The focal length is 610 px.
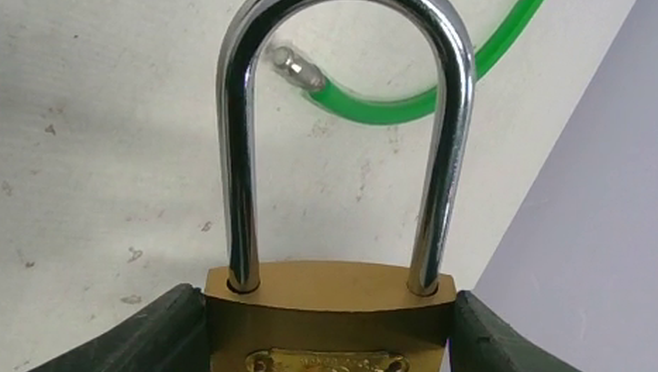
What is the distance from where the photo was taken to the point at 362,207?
383mm

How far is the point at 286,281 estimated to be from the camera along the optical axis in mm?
136

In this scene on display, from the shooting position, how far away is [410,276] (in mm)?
134

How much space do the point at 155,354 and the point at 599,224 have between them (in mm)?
673

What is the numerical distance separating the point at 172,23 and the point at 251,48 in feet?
0.372

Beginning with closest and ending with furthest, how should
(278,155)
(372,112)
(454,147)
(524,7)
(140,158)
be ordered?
(454,147), (140,158), (278,155), (372,112), (524,7)

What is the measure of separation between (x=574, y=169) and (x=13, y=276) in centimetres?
63.6

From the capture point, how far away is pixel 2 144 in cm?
18.4

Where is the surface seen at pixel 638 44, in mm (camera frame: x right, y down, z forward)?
(352, -160, 690)

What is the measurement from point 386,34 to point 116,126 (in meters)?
0.155

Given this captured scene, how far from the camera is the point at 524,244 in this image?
0.721m

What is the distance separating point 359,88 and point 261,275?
0.195 m

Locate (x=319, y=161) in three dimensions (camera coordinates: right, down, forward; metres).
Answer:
(-0.005, -0.012, 0.320)

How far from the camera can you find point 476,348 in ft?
0.336

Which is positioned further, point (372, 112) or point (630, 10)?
point (630, 10)

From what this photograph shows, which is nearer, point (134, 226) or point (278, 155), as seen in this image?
point (134, 226)

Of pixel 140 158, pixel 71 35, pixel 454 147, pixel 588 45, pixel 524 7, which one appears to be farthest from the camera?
pixel 588 45

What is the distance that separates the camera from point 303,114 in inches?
11.48

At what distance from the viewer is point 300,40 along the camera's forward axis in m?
0.266

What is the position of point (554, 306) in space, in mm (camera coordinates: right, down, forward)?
(263, 141, 695)

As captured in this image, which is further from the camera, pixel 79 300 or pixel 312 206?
pixel 312 206

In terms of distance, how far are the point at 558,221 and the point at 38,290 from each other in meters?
0.613

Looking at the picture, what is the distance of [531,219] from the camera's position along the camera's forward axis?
72.1 cm
